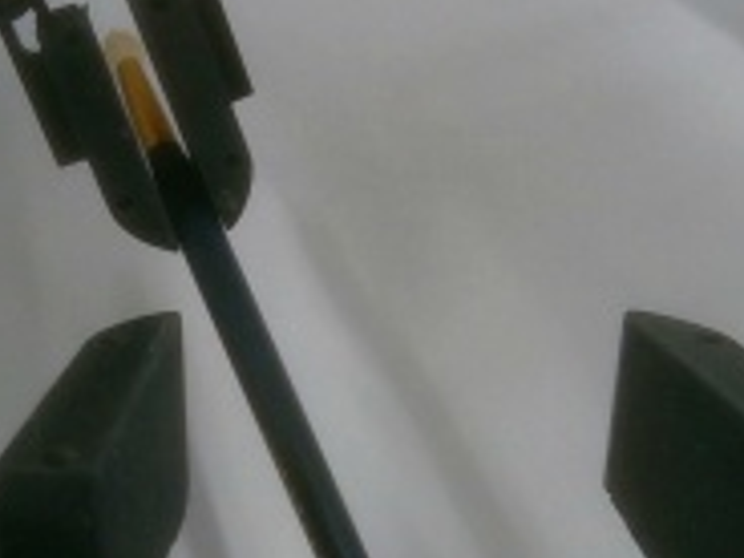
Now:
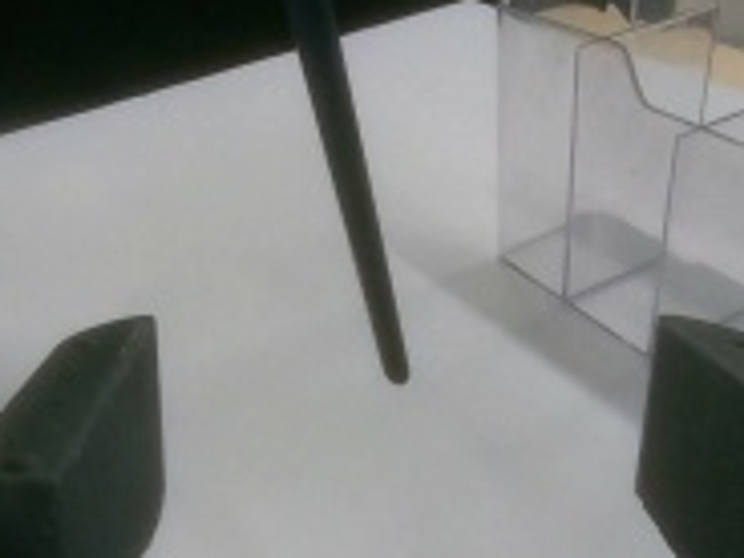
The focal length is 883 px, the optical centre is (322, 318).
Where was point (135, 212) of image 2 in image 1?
out of view
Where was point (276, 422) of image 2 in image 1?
[463, 126]
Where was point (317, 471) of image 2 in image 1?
[506, 178]
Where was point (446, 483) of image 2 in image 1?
[657, 201]
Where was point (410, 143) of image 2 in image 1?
out of view
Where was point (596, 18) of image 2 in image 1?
out of view
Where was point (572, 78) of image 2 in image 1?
out of view
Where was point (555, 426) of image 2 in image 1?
out of view
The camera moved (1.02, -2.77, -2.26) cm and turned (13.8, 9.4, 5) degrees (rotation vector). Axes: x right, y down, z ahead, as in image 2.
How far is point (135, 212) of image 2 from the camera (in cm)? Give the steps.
Match in image 1: out of view, so can't triangulate
Depth ≈ 40.8 cm
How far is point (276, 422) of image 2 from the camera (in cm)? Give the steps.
Match in image 1: (463, 126)
Lens distortion: small
Without the rotation = (463, 126) rotated by (-13.8, -9.4, -5) degrees = (307, 338)
Parallax in y = 338 − 422 = -84 px
Pixels from centre = 338 − 318 = 20 px
Depth = (focal length × move down − pixels from centre × move ahead) / parallax = (883 × (-2.77) − 20 × (-2.26)) / (-84) = (-2445.91 − (-45.2)) / (-84) = -2400.71 / (-84) = 28.6 cm
